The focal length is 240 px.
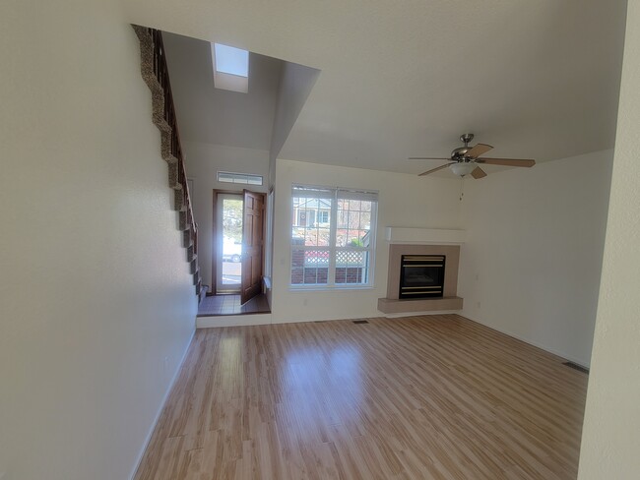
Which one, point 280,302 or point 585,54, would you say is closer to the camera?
point 585,54

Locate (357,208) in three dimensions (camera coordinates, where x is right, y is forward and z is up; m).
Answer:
(0.68, 4.40, 0.58)

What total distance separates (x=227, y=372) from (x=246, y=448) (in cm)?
100

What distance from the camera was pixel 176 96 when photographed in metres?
3.97

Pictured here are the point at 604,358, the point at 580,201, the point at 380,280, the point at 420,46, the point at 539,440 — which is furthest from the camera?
the point at 380,280

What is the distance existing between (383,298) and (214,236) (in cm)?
345

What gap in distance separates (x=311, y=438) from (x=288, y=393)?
0.53m

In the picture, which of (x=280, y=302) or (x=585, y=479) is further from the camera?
(x=280, y=302)

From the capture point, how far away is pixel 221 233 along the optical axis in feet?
16.0

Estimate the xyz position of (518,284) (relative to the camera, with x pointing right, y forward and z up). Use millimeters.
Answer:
(3076, 3791, -695)

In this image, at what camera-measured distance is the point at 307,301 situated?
13.5 feet

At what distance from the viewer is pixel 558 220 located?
11.0 ft

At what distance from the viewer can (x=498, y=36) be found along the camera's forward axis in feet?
4.50

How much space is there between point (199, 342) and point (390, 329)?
9.24ft

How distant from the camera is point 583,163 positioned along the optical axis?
10.2 feet

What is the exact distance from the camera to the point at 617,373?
59cm

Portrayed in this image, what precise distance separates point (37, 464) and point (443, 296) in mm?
5241

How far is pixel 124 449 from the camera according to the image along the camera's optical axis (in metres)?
1.39

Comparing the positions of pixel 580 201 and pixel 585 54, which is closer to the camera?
pixel 585 54

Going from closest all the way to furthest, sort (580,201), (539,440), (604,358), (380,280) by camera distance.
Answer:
(604,358), (539,440), (580,201), (380,280)

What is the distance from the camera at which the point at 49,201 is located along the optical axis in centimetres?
85

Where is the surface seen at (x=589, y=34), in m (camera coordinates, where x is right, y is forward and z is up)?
(1.48, 1.35, 1.13)

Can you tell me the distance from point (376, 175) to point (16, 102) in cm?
418
